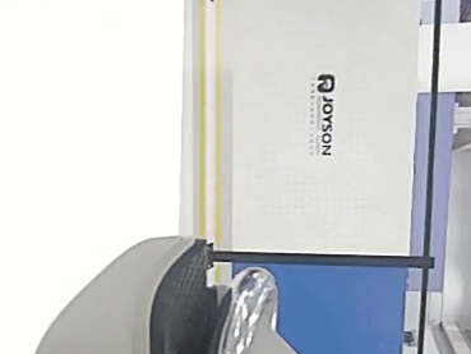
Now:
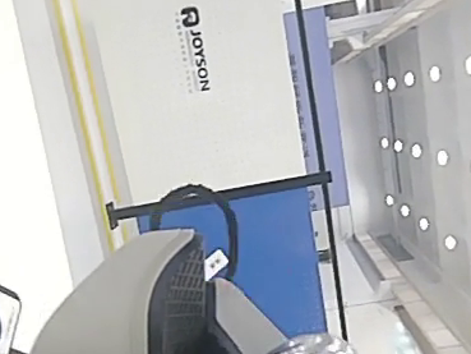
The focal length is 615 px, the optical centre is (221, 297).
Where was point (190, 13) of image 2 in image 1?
[327, 80]
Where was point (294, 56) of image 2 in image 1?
[419, 137]
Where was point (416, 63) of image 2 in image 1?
out of view
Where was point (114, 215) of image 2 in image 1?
[212, 256]
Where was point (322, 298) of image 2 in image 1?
out of view
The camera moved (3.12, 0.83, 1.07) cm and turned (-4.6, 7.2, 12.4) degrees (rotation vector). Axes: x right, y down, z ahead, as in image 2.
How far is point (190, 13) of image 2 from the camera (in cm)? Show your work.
In image 1: (327, 80)
Lens distortion: small
Without the rotation = (327, 80) rotated by (4.6, -7.2, -12.4) degrees = (196, 15)
Parallax in x = 196 - 190 = 6 px, too small to triangulate
Depth by eye ≈ 280.7 cm
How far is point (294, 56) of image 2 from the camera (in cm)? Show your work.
In image 1: (419, 137)
Lens distortion: small
Without the rotation = (419, 137) rotated by (4.6, -7.2, -12.4) degrees = (298, 58)
Parallax in x = 298 - 294 = 4 px, too small to triangulate
Depth by eye ≈ 289.2 cm
